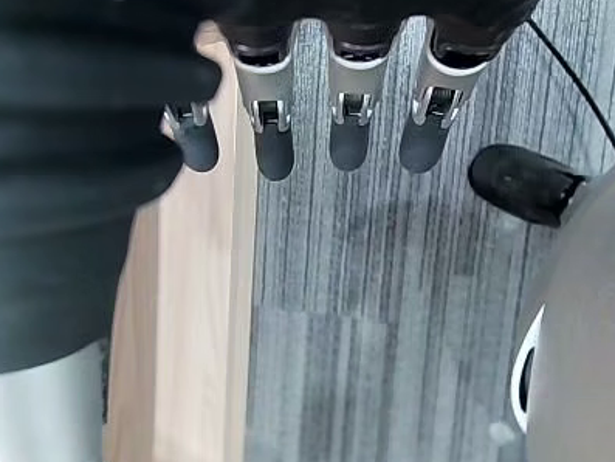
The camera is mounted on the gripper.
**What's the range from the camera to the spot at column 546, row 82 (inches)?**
approximately 22.6 in

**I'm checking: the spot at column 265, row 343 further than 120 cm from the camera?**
no

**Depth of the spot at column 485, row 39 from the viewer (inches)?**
approximately 4.3 in

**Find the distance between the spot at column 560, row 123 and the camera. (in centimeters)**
approximately 57.0 cm

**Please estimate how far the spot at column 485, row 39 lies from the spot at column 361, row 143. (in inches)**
approximately 2.8 in

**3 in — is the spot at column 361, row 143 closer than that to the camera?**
no

